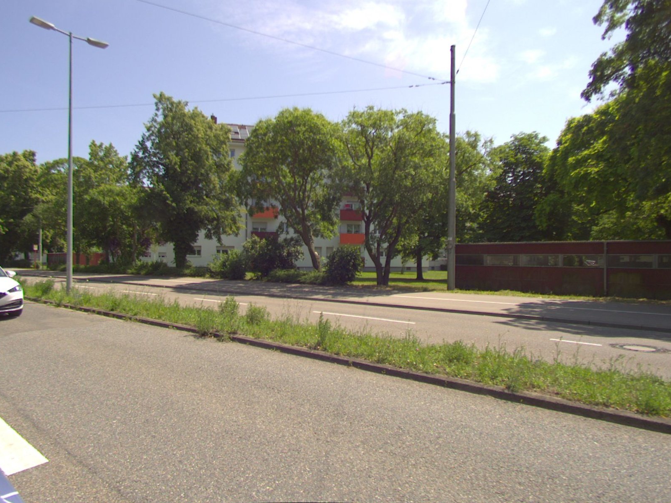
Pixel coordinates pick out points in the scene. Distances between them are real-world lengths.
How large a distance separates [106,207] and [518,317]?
36.1m

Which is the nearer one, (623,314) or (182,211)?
(623,314)

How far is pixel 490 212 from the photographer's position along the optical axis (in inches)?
1217

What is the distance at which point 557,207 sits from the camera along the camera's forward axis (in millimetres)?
27512

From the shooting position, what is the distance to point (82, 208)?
37.9 metres

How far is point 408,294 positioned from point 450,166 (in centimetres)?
757

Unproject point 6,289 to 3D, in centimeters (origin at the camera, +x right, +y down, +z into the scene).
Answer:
(-856, 96, 1034)

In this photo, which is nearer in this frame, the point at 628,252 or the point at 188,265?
the point at 628,252

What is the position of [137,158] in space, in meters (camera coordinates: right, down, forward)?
(-14.19, -6.50, 29.11)

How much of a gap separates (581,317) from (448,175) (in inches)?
494

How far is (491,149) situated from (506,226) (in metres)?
9.69

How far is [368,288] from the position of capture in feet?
54.2

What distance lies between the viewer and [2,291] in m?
10.2

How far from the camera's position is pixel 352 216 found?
4937 centimetres

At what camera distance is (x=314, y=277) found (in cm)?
2260

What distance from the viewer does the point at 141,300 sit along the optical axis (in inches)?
399

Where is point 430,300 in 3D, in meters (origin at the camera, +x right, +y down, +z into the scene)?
(2.89, 1.45, 13.04)

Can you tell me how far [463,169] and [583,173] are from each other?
6617 millimetres

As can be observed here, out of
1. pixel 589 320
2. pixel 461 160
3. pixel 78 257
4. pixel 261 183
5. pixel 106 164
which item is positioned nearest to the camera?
pixel 589 320

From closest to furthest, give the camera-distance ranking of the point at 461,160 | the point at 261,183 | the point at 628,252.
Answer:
the point at 628,252 < the point at 461,160 < the point at 261,183

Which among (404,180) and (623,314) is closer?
(623,314)

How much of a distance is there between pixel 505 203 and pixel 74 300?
26.7 metres

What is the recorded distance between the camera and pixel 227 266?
91.7 feet
